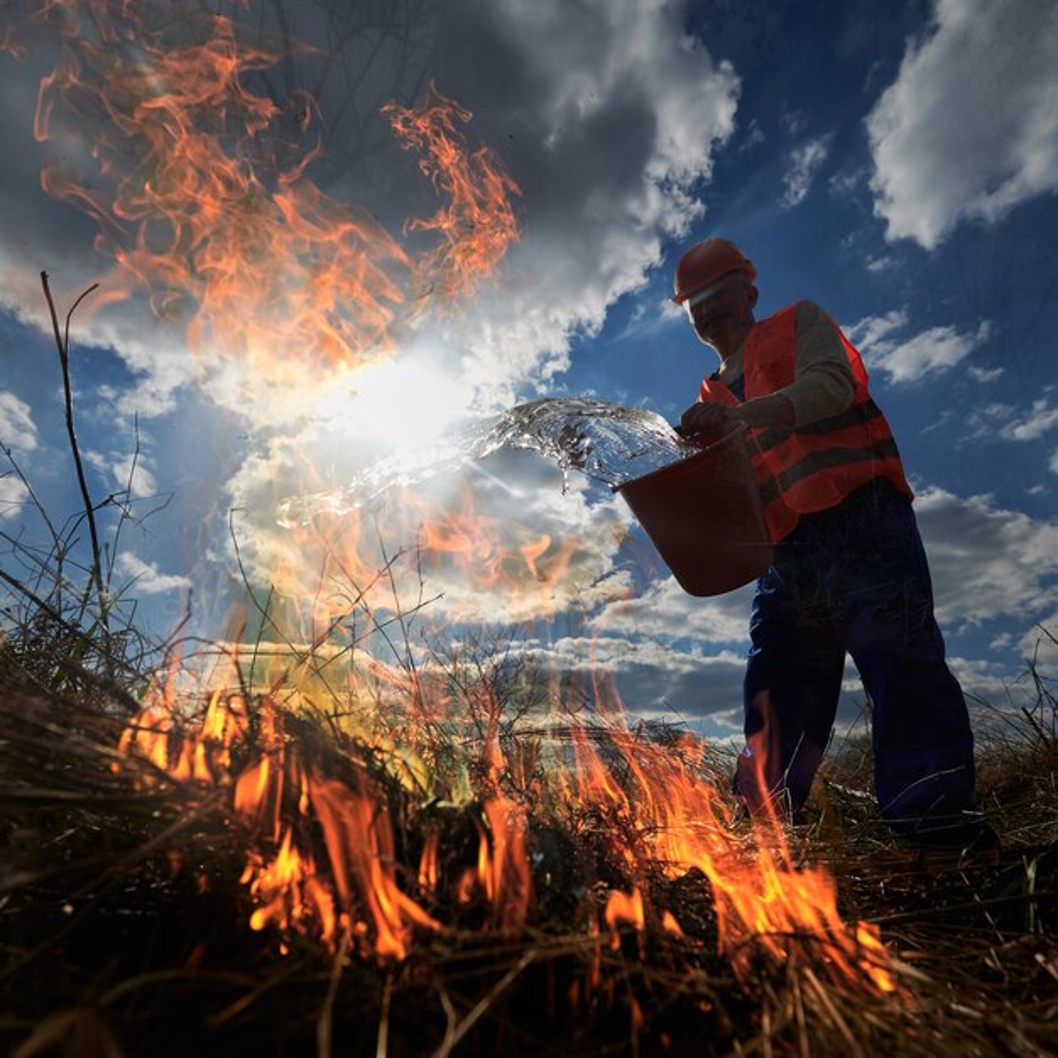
Operator: closer one? the orange safety vest / the surface at column 288, row 788
Robot: The surface at column 288, row 788 is nearer the lens.
Operator: closer one? the surface at column 567, row 894 / the orange hard hat
Robot: The surface at column 567, row 894 is nearer the lens.
Operator: closer one? the surface at column 850, row 565 / the surface at column 161, row 893
Robot: The surface at column 161, row 893 is nearer the lens.
Operator: How far does the blue work trousers lie from the point of view of this shot?
Robot: I'd say 6 feet.
Operator: what is distance between the man at pixel column 827, row 563 and the orange hard hat at pixel column 710, row 266
Robot: Around 3 feet.
Operator: What's the depth of the man in this frame?
Robot: Looks like 7 feet.
